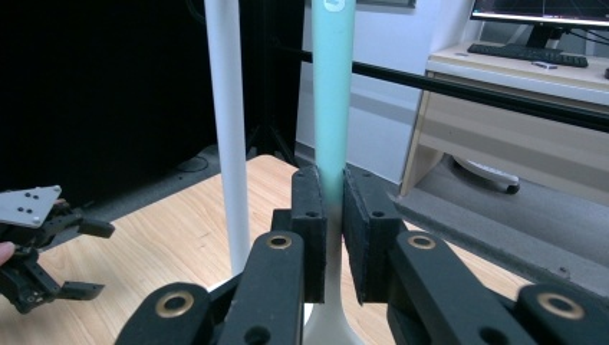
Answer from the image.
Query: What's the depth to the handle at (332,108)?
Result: The handle at (332,108) sits about 0.087 m away.
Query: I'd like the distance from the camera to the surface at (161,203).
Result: Estimated at 0.610 m.
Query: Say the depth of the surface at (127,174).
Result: I'd say 1.529 m.
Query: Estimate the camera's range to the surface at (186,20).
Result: 1.449 m from the camera.
